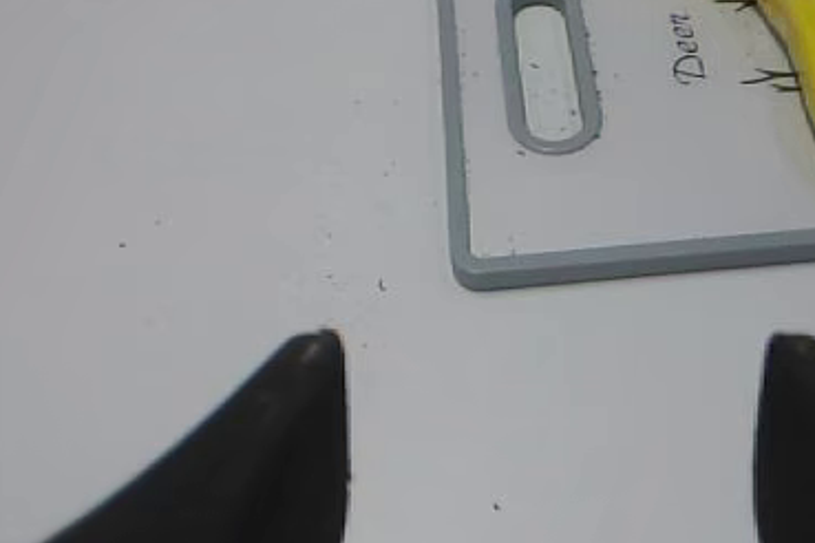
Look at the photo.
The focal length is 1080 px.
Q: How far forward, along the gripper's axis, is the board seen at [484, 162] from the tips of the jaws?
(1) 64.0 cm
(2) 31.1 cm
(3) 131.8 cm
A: 2
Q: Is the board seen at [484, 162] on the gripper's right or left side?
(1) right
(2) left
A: 2
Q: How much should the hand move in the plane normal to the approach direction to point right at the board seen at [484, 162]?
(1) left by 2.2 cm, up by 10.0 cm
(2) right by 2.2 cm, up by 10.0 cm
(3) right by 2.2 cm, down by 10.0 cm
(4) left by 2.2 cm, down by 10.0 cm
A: 4
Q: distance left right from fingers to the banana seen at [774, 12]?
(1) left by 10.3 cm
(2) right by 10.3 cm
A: 2
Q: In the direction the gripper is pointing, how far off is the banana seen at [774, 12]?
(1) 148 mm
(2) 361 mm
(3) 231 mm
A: 2
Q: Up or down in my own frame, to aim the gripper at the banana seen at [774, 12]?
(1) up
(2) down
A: 2
